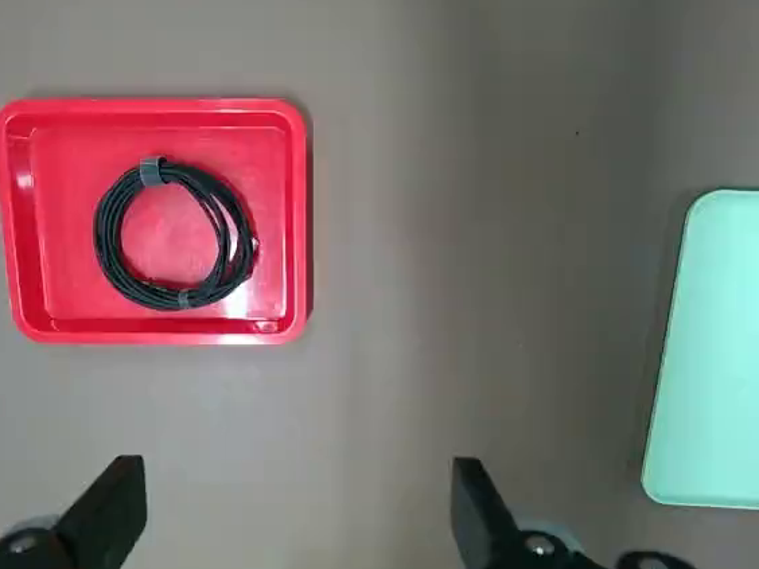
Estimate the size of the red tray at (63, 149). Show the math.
Actual span: about 33.5 cm
Edges: (3, 221), (306, 221)
Span in pixels = 306 - 3 = 303 px
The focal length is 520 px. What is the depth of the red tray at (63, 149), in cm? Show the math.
Depth = focal length * actual span / span in pixels = 520 * 33.5 / 303 = 57.5 cm
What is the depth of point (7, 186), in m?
0.566
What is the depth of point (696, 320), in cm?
60.3
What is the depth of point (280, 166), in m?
0.581
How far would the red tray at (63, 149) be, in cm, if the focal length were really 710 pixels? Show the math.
Depth = focal length * actual span / span in pixels = 710 * 33.5 / 303 = 78.5 cm
